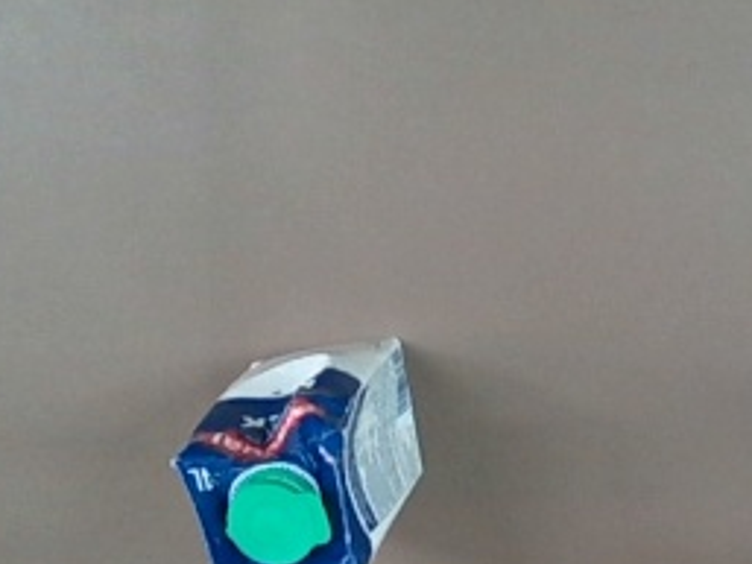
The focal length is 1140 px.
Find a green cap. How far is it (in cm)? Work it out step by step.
Pixel: (276, 515)
Edges: (230, 531), (324, 499)
Span in pixels = sqrt((324 - 230)**2 + (531 - 499)**2) = 99 px
Physical span ~ 3.4 cm
Distance from the camera = focal length * physical span / span in pixels = 1140 * 3.4 / 99 = 39.2 cm
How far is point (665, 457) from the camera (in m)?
0.57
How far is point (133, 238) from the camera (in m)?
0.55
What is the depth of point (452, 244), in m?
0.55
